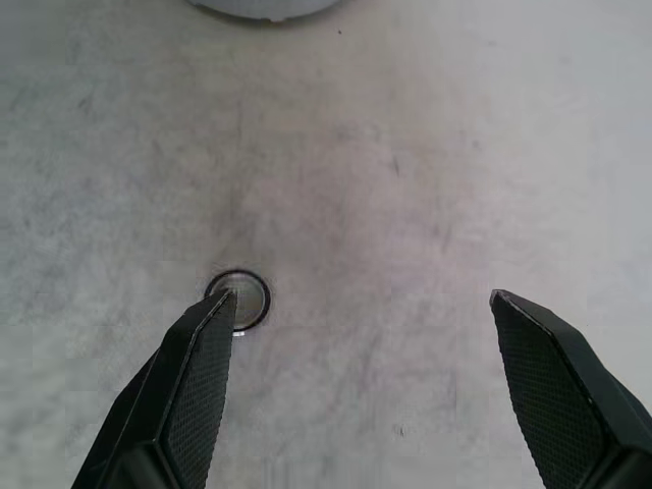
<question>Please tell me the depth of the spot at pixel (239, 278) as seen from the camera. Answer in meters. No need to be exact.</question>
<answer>0.12 m.</answer>
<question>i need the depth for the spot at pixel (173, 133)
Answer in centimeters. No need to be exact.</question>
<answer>14 cm.</answer>
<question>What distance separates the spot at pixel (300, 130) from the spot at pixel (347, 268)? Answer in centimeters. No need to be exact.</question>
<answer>5 cm.</answer>
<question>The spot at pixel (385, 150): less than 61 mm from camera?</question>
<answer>No.</answer>
